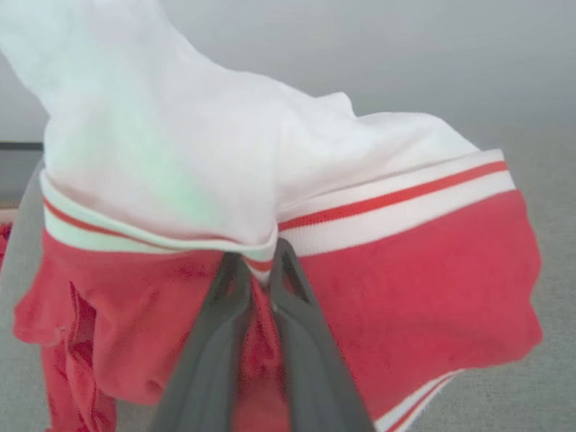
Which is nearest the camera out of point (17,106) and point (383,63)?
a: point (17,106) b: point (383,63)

b

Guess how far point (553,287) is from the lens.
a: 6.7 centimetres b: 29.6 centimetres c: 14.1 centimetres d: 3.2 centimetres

b

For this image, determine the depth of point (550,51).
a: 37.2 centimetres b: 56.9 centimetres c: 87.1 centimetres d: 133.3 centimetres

a

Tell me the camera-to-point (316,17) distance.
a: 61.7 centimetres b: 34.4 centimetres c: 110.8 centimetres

b

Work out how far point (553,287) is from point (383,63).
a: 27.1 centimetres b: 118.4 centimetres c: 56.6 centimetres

a

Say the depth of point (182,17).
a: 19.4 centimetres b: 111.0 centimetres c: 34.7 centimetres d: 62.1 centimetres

c

